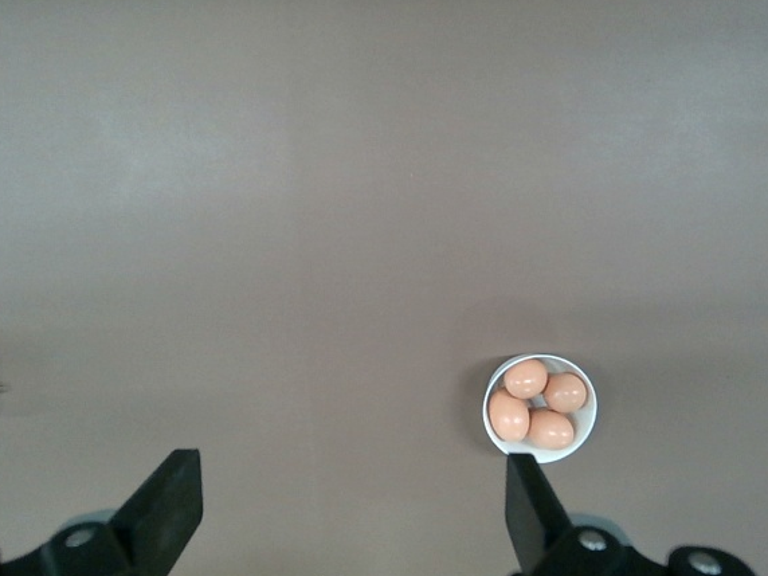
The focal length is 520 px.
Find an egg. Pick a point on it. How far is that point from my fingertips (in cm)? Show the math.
Where the fingertips would meet: pixel (358, 463), depth ≈ 16.4 cm
Egg: pixel (506, 410), depth ≈ 54.0 cm
Ahead = object depth − fingertip depth = 54.0 − 16.4 = 37.6 cm
Right of the fingertips ≈ 13.0 cm
Down from the fingertips ≈ 8.1 cm
Total distance = √(ahead² + right² + down²) = √(37.6² + 13.0² + 8.1²) = 40.6 cm
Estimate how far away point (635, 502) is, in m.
0.594
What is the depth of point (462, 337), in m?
0.577
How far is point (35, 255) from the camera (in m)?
0.574
